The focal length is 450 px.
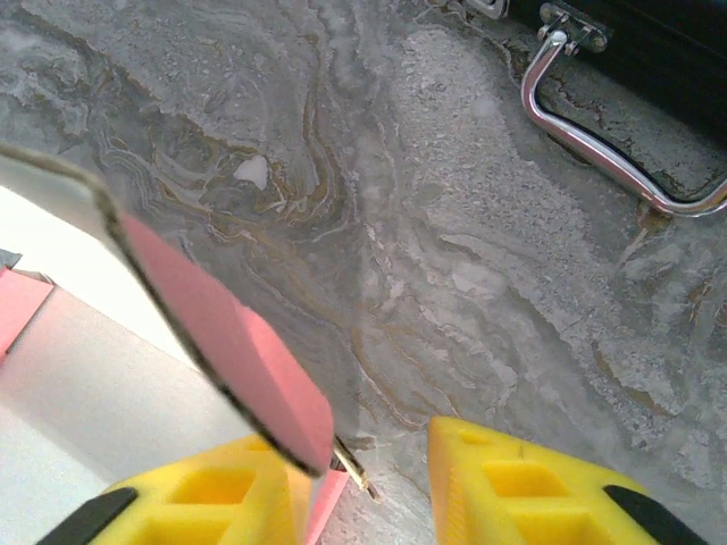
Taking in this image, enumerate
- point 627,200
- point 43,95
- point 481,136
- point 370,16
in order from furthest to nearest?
point 43,95
point 370,16
point 481,136
point 627,200

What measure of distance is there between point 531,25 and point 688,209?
11.9cm

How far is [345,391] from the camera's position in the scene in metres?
0.201

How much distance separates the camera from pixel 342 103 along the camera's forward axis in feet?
0.806

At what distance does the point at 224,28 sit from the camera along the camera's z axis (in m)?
0.279

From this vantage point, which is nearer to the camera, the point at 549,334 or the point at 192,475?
the point at 192,475

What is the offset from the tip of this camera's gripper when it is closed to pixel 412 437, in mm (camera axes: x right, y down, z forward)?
(19, 35, 97)

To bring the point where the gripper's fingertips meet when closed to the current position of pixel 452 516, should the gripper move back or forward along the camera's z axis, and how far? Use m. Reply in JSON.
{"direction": "back", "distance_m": 0.024}

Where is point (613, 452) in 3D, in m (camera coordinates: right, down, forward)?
(0.099, 0.071, 0.174)

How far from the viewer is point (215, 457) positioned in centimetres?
7.5

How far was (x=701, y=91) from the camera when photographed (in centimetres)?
17.7

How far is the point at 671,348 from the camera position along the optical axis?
181 millimetres

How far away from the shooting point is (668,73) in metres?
0.183

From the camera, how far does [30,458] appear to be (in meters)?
0.220

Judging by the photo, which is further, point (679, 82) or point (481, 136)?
point (481, 136)

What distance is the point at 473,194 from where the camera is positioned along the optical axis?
8.51 inches

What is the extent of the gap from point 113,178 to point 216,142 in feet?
0.221

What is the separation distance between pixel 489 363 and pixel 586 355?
0.040 m

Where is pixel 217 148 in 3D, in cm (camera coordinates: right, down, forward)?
(-8.4, -7.2, 25.3)

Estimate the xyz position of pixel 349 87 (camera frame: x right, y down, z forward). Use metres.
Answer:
(-0.009, -0.104, 0.248)

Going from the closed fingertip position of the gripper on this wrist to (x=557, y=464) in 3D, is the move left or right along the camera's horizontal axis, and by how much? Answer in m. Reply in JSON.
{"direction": "right", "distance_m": 0.029}

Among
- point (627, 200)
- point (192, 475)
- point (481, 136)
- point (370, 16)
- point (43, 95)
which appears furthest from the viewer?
point (43, 95)

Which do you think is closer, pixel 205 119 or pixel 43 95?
pixel 205 119

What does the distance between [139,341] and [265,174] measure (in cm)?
11.0

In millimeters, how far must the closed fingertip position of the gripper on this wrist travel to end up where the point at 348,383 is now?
110

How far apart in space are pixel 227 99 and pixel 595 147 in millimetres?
202

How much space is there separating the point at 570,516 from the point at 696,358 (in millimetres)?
161
